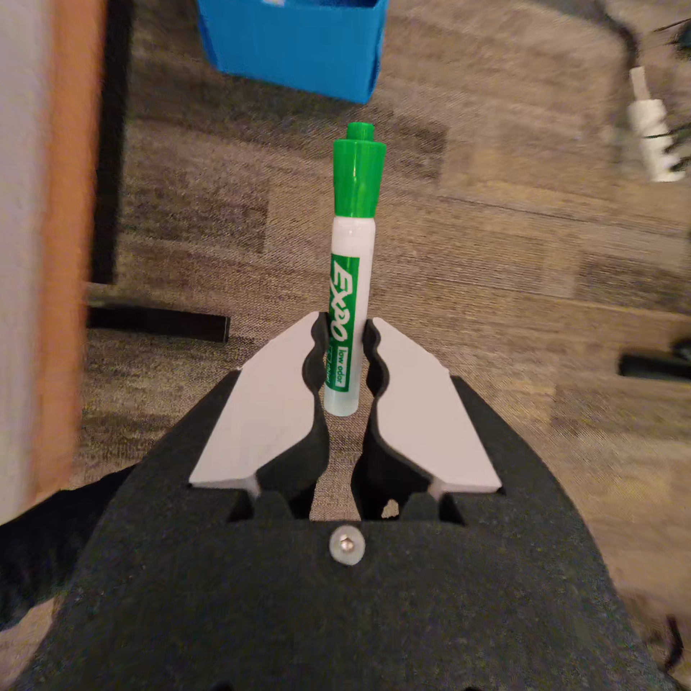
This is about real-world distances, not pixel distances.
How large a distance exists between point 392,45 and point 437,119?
242 mm

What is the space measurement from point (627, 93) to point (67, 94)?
57.29 inches

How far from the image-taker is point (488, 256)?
36.17 inches

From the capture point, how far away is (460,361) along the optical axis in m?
0.93

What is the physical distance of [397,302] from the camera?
903 mm

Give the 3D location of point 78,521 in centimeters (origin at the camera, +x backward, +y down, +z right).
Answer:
(-32.2, 19.5, -29.6)

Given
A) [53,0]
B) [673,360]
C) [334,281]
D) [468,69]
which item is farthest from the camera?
[673,360]

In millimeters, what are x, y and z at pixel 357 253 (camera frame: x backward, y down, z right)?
(-109, -35, 5)

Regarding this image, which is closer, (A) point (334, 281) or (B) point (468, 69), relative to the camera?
(A) point (334, 281)

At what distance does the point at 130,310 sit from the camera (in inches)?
31.67

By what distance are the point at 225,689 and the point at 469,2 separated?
139.1 centimetres

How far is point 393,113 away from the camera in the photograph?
86.2 cm

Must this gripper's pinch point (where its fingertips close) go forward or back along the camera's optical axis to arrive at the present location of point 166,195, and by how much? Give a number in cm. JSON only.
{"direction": "forward", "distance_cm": 67.6}

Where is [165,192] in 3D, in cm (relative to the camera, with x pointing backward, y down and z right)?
(-81.8, -43.3, -50.8)

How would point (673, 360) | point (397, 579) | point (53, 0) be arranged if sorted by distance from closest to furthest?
point (397, 579) < point (53, 0) < point (673, 360)

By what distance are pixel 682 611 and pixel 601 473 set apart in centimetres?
66.8

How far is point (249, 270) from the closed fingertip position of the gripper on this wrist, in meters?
0.80

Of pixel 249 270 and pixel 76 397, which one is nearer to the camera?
pixel 76 397

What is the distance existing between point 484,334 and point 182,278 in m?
0.94

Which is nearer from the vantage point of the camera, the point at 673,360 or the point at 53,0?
the point at 53,0

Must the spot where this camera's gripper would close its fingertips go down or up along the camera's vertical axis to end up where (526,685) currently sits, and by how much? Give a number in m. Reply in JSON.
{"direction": "down", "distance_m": 0.054}

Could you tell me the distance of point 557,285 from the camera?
94.5cm

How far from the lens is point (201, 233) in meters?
0.84

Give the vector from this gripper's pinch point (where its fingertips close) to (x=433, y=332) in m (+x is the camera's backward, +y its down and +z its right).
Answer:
(-0.776, -0.031, 0.279)

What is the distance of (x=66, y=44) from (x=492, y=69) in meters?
1.16

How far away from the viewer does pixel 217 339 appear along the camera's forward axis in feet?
2.75

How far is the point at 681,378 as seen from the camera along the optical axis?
3.191 feet
